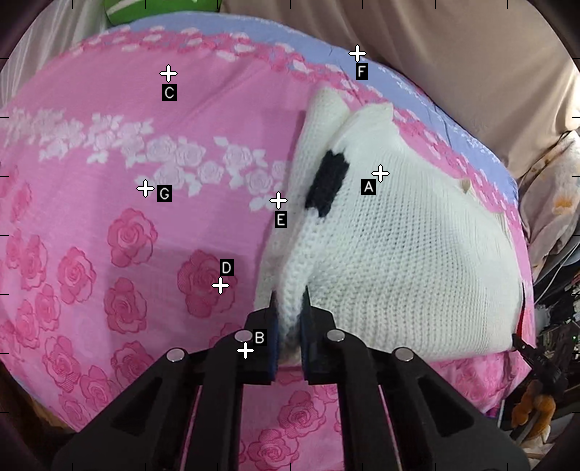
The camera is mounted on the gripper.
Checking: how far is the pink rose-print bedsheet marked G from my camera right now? 0.124 meters
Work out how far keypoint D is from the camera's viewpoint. 0.120 meters
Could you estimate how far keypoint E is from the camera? 0.155 meters
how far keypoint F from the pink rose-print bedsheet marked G 0.654 meters
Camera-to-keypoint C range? 0.176 meters
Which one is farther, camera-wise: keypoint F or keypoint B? Keypoint F
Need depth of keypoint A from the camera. 0.173 meters
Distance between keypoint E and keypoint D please 0.071 meters
